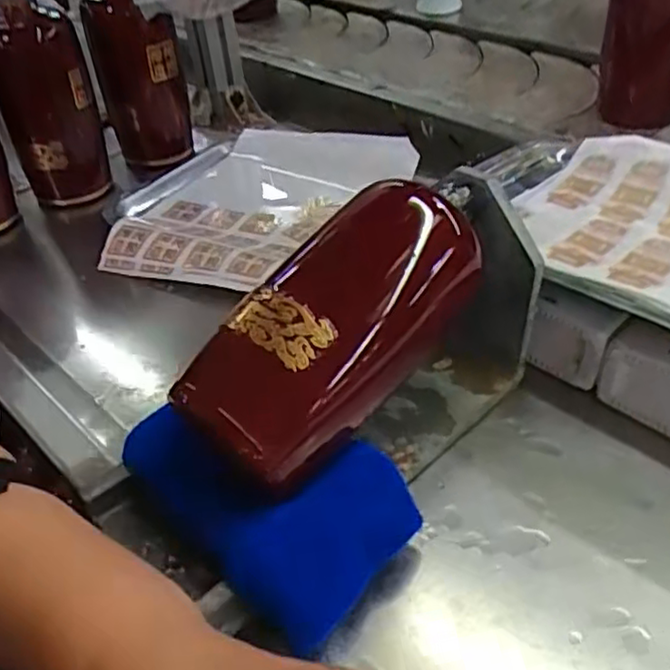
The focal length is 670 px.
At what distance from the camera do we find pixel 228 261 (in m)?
0.514

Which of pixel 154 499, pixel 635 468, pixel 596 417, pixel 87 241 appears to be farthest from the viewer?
pixel 87 241

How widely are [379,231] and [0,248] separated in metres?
0.381

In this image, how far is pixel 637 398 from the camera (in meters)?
0.385

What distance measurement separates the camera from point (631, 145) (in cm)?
51.5

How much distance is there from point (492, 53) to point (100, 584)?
70.7 centimetres

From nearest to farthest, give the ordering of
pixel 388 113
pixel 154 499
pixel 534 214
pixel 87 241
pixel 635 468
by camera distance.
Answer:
pixel 154 499, pixel 635 468, pixel 534 214, pixel 87 241, pixel 388 113

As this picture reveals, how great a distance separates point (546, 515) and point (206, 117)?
0.578 meters

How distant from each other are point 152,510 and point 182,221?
0.319 metres

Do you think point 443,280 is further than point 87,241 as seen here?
No

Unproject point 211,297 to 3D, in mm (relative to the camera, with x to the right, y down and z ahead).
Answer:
(-91, -28, 500)

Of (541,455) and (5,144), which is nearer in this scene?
(541,455)

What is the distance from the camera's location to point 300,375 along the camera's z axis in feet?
0.963

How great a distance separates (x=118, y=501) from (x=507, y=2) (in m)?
0.826

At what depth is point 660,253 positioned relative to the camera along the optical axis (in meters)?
0.437

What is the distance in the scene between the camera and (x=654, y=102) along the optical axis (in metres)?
0.630

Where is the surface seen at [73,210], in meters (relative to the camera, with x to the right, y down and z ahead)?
(-0.239, -0.114, 0.615)

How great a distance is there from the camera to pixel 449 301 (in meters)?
0.355

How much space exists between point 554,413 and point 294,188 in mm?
333

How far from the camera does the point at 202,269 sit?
1.673ft

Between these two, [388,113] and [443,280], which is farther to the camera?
[388,113]

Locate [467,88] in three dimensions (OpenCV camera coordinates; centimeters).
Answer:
(13.6, -25.4, 69.3)

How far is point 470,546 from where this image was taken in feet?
1.107
